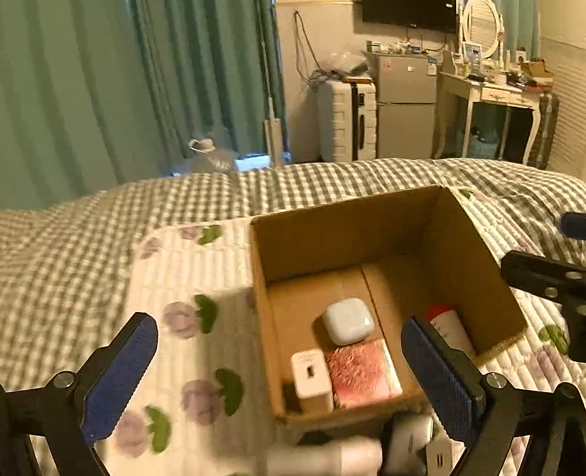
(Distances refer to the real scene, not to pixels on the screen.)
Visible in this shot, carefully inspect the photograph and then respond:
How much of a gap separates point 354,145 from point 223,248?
4.976 feet

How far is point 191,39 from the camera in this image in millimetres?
1641

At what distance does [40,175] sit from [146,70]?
1.24 m

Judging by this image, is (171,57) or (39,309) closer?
(39,309)

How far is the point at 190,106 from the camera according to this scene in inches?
75.14

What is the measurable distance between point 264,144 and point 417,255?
196.3cm

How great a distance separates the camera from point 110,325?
0.28m

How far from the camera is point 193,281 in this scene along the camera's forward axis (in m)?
0.36

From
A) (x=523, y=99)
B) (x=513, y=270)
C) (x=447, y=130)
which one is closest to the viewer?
(x=513, y=270)

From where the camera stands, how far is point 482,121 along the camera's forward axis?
6.273 feet

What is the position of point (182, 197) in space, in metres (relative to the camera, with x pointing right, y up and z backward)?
(-0.185, 0.068, -0.485)

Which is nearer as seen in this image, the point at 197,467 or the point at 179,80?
the point at 197,467

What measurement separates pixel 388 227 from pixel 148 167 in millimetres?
1783

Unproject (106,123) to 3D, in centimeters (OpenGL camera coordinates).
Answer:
(-91.9, 56.8, -122.5)

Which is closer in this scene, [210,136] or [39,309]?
[39,309]

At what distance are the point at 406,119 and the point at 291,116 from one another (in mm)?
799

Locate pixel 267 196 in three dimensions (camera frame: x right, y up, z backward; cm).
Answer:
(-4.1, 6.8, -49.0)

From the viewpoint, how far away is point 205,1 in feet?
4.90

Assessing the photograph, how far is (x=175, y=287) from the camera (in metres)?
0.34

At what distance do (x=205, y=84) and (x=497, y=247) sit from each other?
2.03 meters

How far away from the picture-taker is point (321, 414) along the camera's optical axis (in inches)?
6.79

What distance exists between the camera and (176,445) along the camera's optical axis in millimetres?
217

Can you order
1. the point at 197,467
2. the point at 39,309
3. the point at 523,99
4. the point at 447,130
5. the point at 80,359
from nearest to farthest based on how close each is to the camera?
the point at 197,467, the point at 80,359, the point at 39,309, the point at 523,99, the point at 447,130
